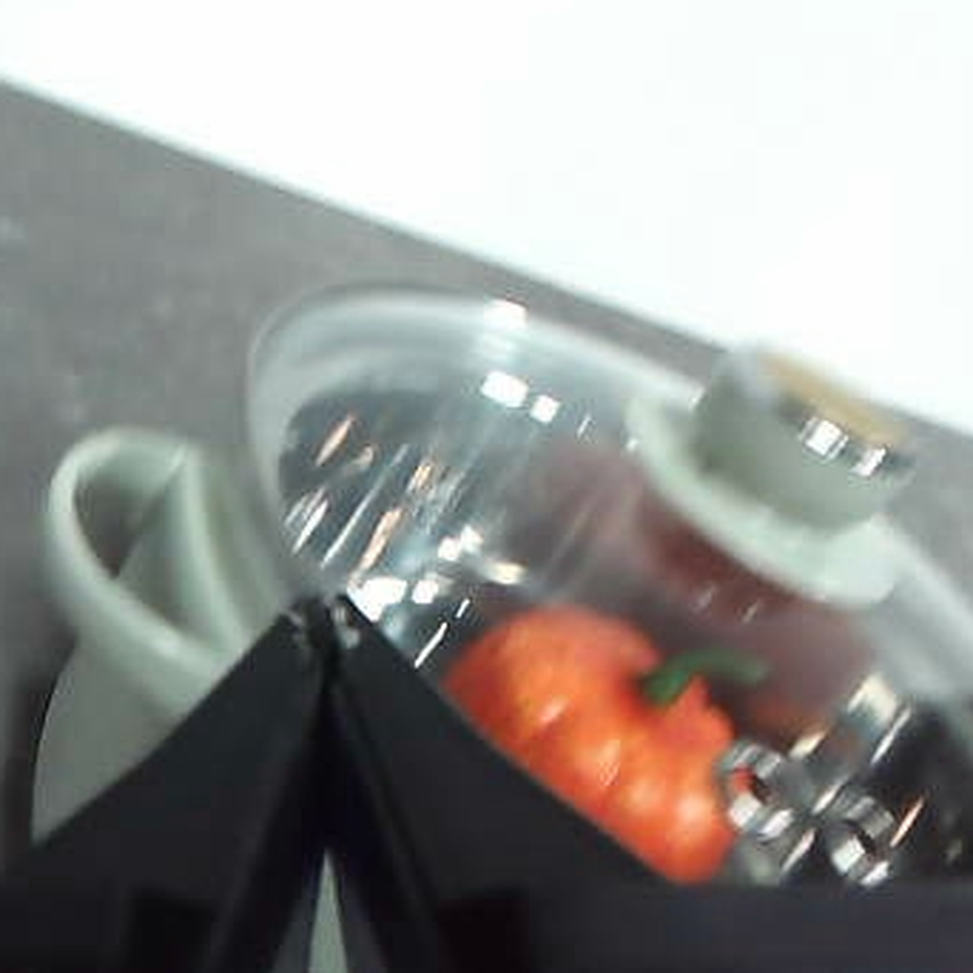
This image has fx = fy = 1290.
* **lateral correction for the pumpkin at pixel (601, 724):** Right
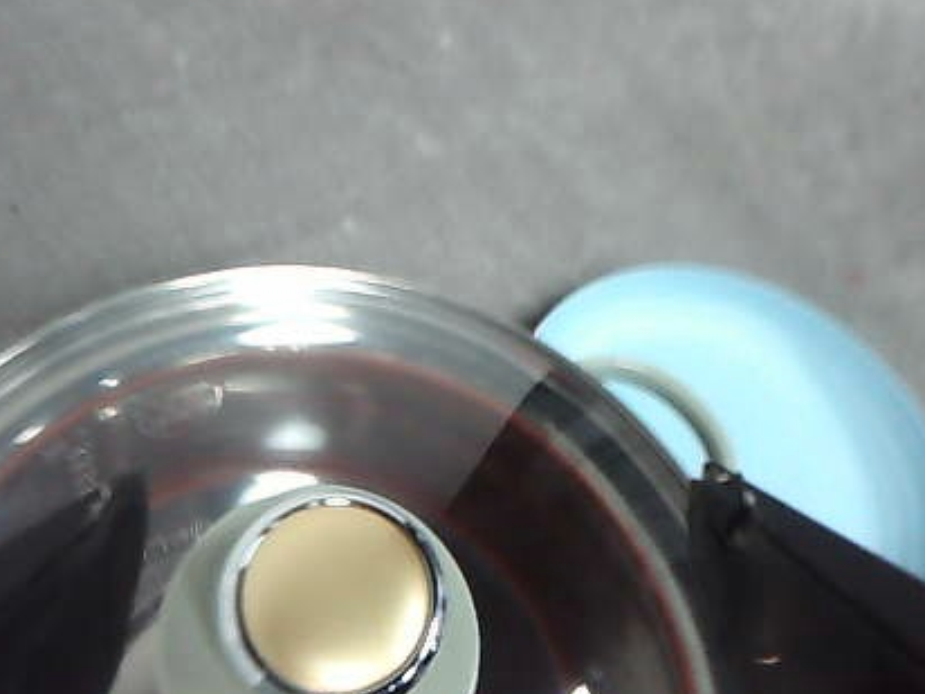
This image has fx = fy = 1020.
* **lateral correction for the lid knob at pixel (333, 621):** Left
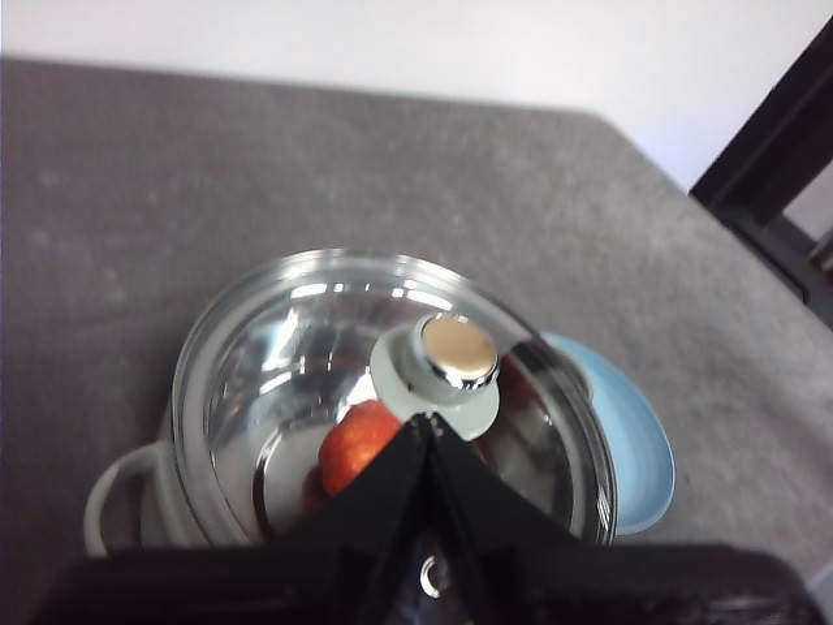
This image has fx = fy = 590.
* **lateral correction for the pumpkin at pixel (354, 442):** Left
